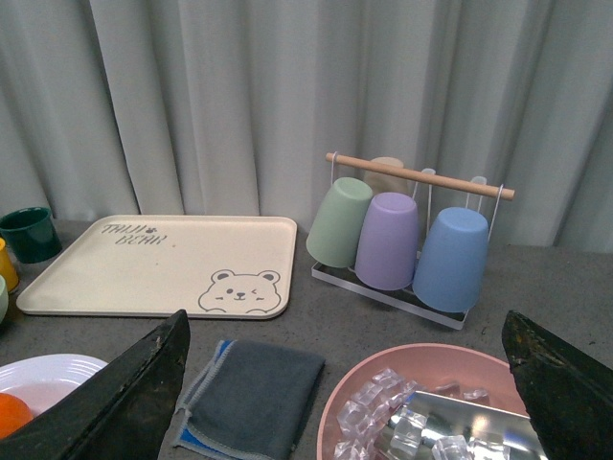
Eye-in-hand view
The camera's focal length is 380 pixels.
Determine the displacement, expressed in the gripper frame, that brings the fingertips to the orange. Move 27.3 centimeters left, 24.4 centimeters down and 13.9 centimeters forward.
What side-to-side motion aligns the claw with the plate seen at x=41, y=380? 28.8 centimeters left.
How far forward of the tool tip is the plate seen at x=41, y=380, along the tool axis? 19.0 centimeters ahead.
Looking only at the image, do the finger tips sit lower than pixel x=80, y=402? No.
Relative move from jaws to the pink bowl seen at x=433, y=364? The move is 10.4 centimeters right, 19.9 centimeters down and 15.9 centimeters forward.
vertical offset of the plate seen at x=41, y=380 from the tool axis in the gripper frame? Offset is 26.3 centimeters down.
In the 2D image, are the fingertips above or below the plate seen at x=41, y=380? In the 2D image, the fingertips are above the plate seen at x=41, y=380.
